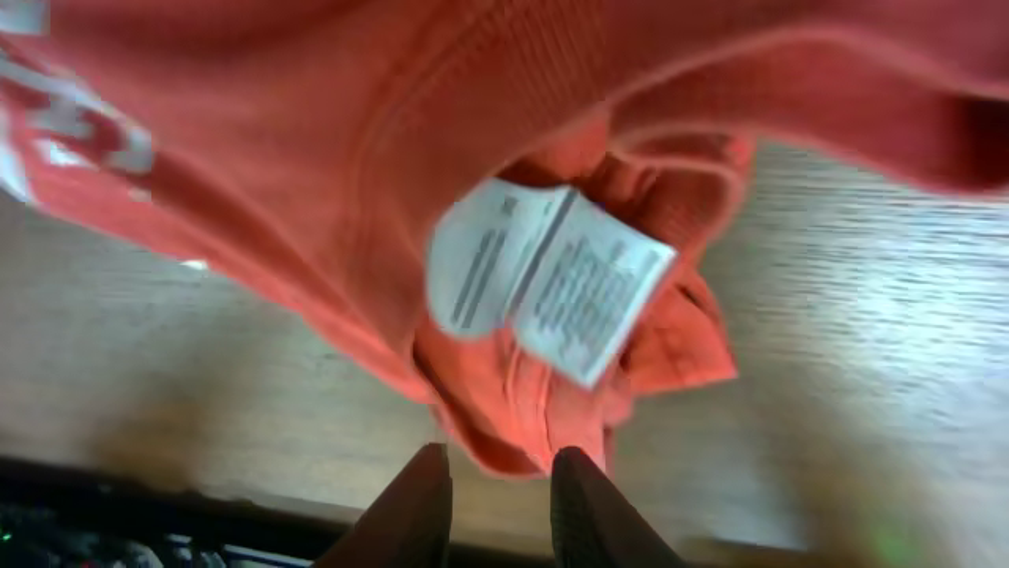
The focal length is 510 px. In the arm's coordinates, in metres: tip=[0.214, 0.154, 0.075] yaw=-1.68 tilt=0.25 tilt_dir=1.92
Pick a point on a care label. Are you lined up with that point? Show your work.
Care label: at (498, 269)
Spot straight below the gripper: (543, 320)
Offset right in the picture ≈ -0.012 m
Offset up in the picture ≈ 0.012 m
Picture right, in the arm's axes = (cos(yaw), sin(yaw)) = (cos(-1.68), sin(-1.68)) = (-0.109, -0.994)
Picture up, in the arm's axes = (-sin(yaw), cos(yaw)) = (0.994, -0.109)
Move = offset right × picture right + offset up × picture up = -0.012 × (-0.109, -0.994) + 0.012 × (0.994, -0.109) = (0.013, 0.011) m
Goal = tip + move = (0.214, 0.154) + (0.013, 0.011) = (0.227, 0.165) m
Distance to move = √(0.013² + 0.011²) = 0.017 m
Lined up (within 0.02 m)? 0.017 < 0.02, so yes
